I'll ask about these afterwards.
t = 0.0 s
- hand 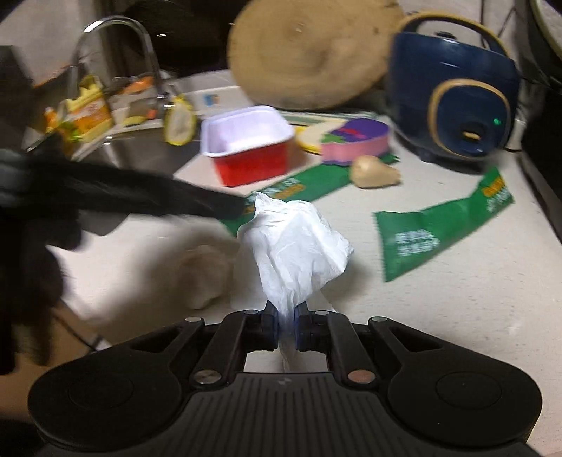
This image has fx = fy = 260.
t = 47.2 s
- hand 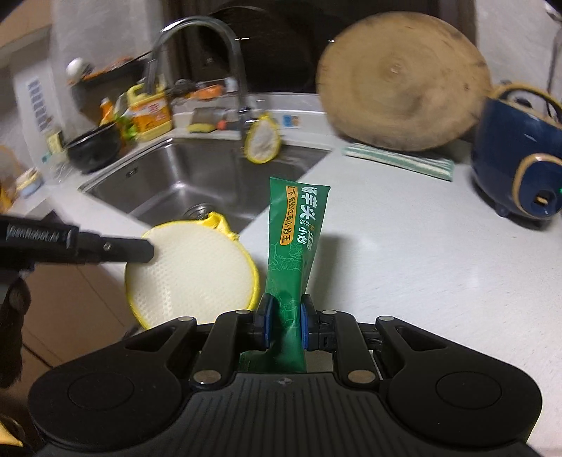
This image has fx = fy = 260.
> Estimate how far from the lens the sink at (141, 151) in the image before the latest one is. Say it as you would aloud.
sixty-nine centimetres
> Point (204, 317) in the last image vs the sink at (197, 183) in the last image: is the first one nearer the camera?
yes
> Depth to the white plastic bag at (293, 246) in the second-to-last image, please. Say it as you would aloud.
fifteen centimetres
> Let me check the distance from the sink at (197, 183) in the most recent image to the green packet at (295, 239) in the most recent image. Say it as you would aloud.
eighty-one centimetres
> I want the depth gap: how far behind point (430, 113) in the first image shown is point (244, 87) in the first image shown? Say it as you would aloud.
twenty-six centimetres
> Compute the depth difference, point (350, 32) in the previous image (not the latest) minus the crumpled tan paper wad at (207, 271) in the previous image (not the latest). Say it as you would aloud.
sixteen centimetres
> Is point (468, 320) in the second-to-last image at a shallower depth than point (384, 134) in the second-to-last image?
yes
